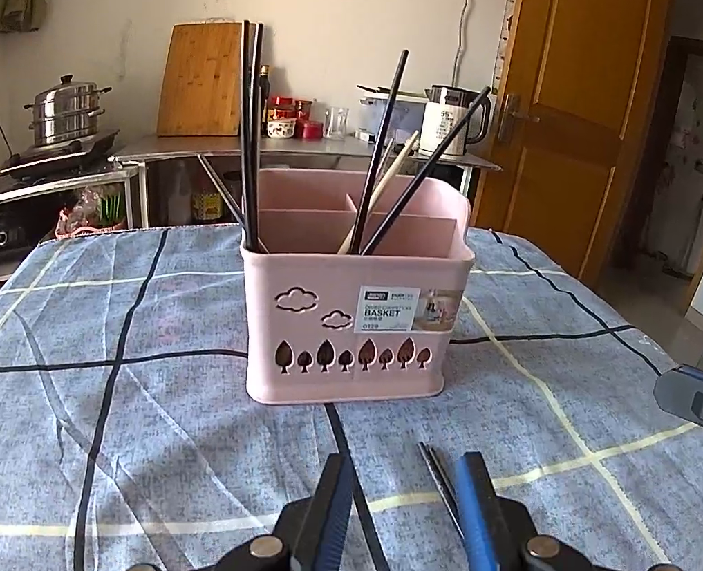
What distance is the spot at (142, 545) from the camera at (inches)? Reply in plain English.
The spot at (142, 545) lies at roughly 6.6 in from the camera.
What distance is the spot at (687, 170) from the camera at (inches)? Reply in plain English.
The spot at (687, 170) lies at roughly 108.4 in from the camera.
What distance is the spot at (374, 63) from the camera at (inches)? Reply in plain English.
The spot at (374, 63) lies at roughly 59.1 in from the camera.
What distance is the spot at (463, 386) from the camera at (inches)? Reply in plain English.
The spot at (463, 386) lies at roughly 12.3 in from the camera.
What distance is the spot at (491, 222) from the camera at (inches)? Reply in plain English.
The spot at (491, 222) lies at roughly 60.7 in from the camera.
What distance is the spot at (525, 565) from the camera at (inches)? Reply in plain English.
The spot at (525, 565) lies at roughly 2.4 in from the camera.
